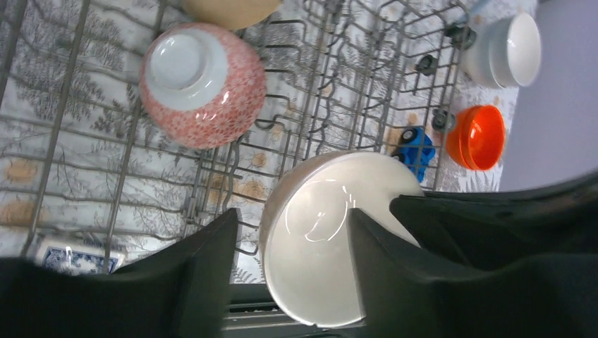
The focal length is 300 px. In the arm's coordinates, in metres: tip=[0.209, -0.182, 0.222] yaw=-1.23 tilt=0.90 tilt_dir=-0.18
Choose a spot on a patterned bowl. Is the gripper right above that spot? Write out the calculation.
Patterned bowl: pixel (202, 74)
Going straight down, the gripper lands at: (280, 203)
Offset right in the image ≈ -0.012 m
Offset up in the image ≈ 0.083 m
Image right, in the arm's axes = (cos(yaw), sin(yaw)) = (cos(-1.23), sin(-1.23)) = (0.334, -0.942)
Image up, in the arm's axes = (-sin(yaw), cos(yaw)) = (0.942, 0.334)
Move = offset right × image right + offset up × image up = -0.012 × (0.334, -0.942) + 0.083 × (0.942, 0.334) = (0.074, 0.039) m
New position = tip + move = (0.209, -0.182) + (0.074, 0.039) = (0.283, -0.143) m
Length of the move = √(0.074² + 0.039²) = 0.084 m
Lined up (within 0.02 m)? 0.084 ≥ 0.02, so no
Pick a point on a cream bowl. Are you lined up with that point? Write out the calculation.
Cream bowl: pixel (341, 181)
Going straight down, the gripper lands at: (280, 203)
Offset right in the image ≈ 0.071 m
Offset up in the image ≈ 0.002 m
Image right, in the arm's axes = (cos(yaw), sin(yaw)) = (cos(-1.23), sin(-1.23)) = (0.334, -0.942)
Image up, in the arm's axes = (-sin(yaw), cos(yaw)) = (0.942, 0.334)
Move = offset right × image right + offset up × image up = 0.071 × (0.334, -0.942) + 0.002 × (0.942, 0.334) = (0.026, -0.066) m
New position = tip + move = (0.209, -0.182) + (0.026, -0.066) = (0.235, -0.248) m
Length of the move = √(0.026² + (-0.066)²) = 0.071 m
Lined up (within 0.02 m)? 0.071 ≥ 0.02, so no
